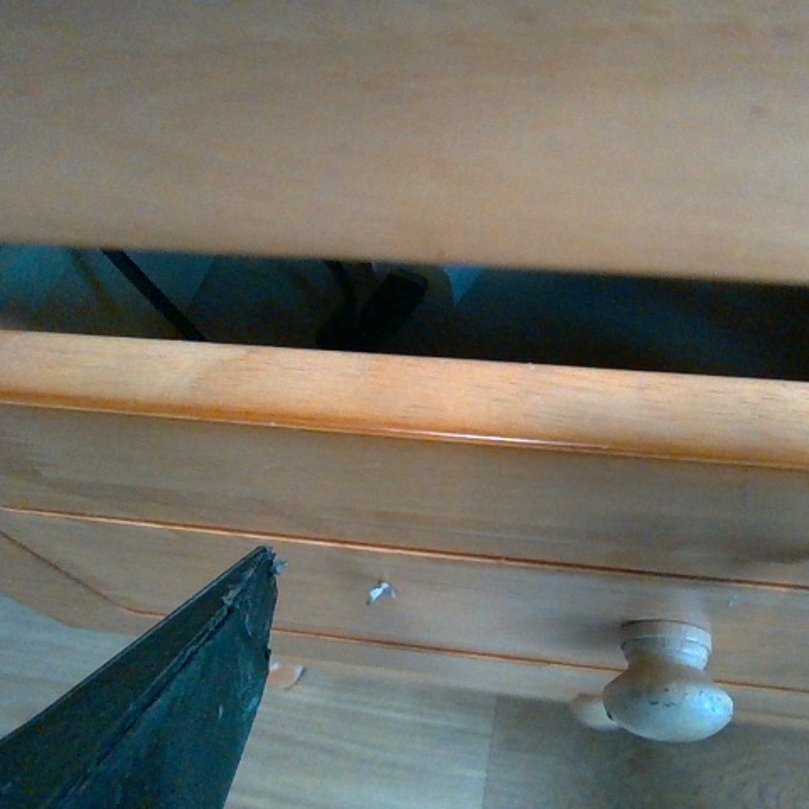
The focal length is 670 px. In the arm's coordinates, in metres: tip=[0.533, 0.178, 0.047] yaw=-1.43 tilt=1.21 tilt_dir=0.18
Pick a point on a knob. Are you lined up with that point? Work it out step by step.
Knob: pixel (666, 680)
Where the gripper would land if lowered straight down: (533, 562)
Gap right in the picture ≈ 0.022 m
Gap up in the picture ≈ -0.009 m
Picture right, in the arm's axes = (cos(yaw), sin(yaw)) = (cos(-1.43), sin(-1.43)) = (0.140, -0.990)
Picture up, in the arm's axes = (-sin(yaw), cos(yaw)) = (0.990, 0.140)
Move = gap right × picture right + gap up × picture up = 0.022 × (0.140, -0.990) + (-0.009) × (0.990, 0.140) = (-0.006, -0.023) m
Goal = tip + move = (0.533, 0.178) + (-0.006, -0.023) = (0.527, 0.155) m
Length of the move = √((-0.006)² + (-0.023)²) = 0.024 m
Lined up (within 0.02 m)? 0.024 ≥ 0.02, so no
